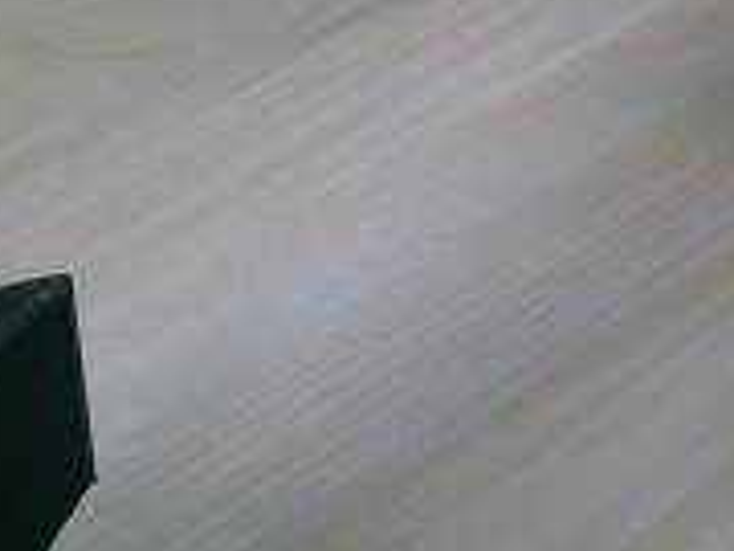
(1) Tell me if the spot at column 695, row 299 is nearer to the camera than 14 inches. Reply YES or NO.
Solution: YES
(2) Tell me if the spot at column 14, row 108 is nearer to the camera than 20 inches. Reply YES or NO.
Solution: YES
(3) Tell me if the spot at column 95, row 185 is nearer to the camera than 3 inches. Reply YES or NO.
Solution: NO
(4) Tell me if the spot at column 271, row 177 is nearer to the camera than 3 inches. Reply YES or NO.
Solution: NO
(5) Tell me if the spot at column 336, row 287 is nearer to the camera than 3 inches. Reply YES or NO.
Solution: NO
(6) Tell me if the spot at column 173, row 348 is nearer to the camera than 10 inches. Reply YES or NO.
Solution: YES
